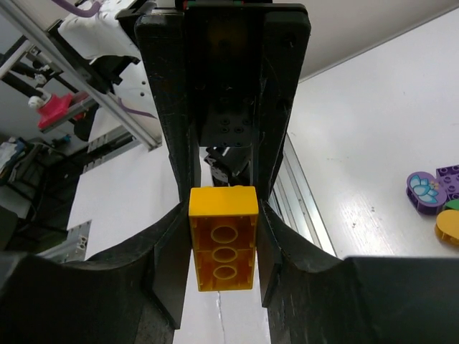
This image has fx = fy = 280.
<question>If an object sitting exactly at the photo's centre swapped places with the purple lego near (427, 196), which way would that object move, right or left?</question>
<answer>right</answer>
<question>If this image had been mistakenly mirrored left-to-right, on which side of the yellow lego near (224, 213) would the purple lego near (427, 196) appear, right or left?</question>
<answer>left</answer>
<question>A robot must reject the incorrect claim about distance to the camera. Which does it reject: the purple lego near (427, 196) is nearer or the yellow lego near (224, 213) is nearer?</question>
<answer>the purple lego is nearer</answer>
